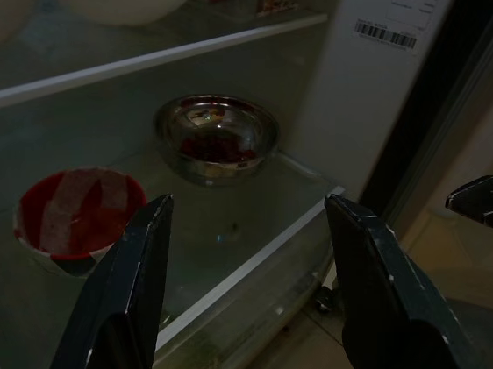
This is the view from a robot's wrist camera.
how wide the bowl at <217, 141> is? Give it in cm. 17.6 centimeters
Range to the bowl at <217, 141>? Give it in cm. 53.4 centimeters
